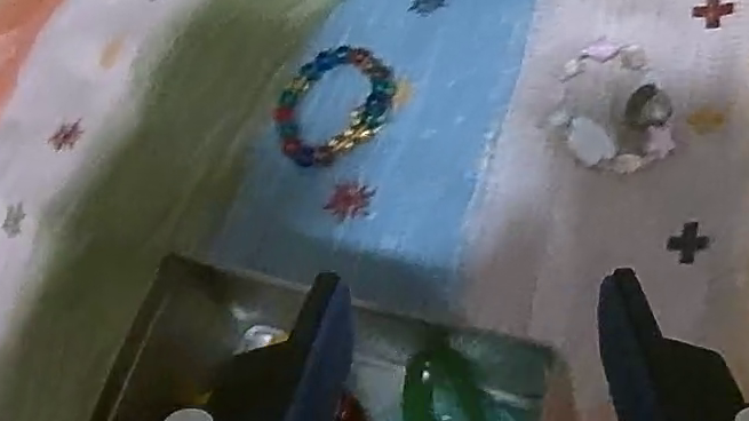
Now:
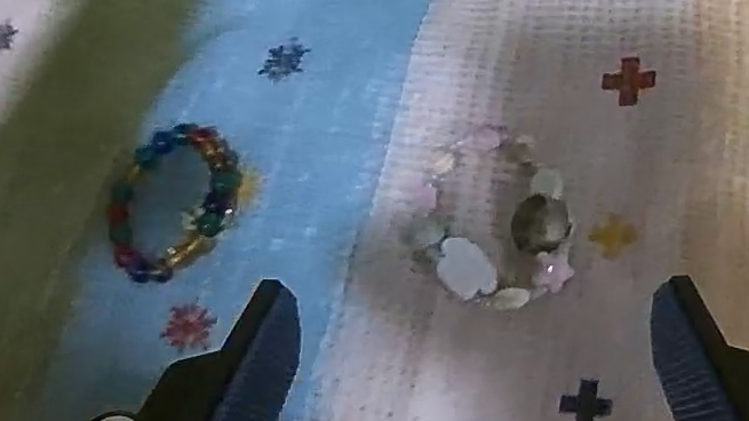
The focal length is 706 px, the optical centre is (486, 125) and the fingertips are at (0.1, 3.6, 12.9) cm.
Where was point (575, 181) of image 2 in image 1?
[673, 82]
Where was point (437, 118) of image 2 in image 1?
[562, 37]
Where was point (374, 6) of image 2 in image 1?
out of view
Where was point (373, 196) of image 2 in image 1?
[511, 94]
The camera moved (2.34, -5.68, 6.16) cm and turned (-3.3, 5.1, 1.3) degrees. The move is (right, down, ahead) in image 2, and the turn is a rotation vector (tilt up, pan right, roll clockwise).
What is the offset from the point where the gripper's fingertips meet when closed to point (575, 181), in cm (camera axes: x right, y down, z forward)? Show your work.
Same point in image 1: (673, 82)
Lens distortion: small
Corrected for the turn = (673, 82) rotated by (3.3, -5.1, -1.3) degrees = (606, 39)
Parallax in y = 39 - 181 = -142 px
Pixels from centre = 39 - 125 = -86 px
Depth = (focal length × move down - pixels from centre × move ahead) / parallax = (706 × (-5.68) - (-86) × 6.16) / (-142) = (-4010.08 - (-529.76)) / (-142) = -3480.32 / (-142) = 24.5 cm
Right of the camera = (x - centre x) × depth / focal length = (575 - 486) × 24.5 / 706 = 3.1 cm
Down from the camera = (y - centre y) × depth / focal length = (181 - 125) × 24.5 / 706 = 1.9 cm
From the fingertips = (right, down, depth) - fingertips = (3.1, 1.9, 24.5) - (0.1, 3.6, 12.9) = (3.0, -1.7, 11.6) cm
Between the fingers? no
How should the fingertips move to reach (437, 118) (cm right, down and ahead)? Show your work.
Same point in image 1: (562, 37)
Lens distortion: small
Corrected for the turn = (562, 37) rotated by (3.3, -5.1, -1.3) degrees = (497, -5)
Parallax in y = -5 - 118 = -123 px
Pixels from centre = -5 - 125 = -130 px
Depth = (focal length × move down - pixels from centre × move ahead) / parallax = (706 × (-5.68) - (-130) × 6.16) / (-123) = (-4010.08 - (-800.8)) / (-123) = -3209.28 / (-123) = 26.1 cm
Right of the camera = (x - centre x) × depth / focal length = (437 - 486) × 26.1 / 706 = -1.8 cm
Down from the camera = (y - centre y) × depth / focal length = (118 - 125) × 26.1 / 706 = -0.3 cm
From the fingertips = (right, down, depth) - fingertips = (-1.8, -0.3, 26.1) - (0.1, 3.6, 12.9) = (-1.9, -3.9, 13.2) cm
Between the fingers? no
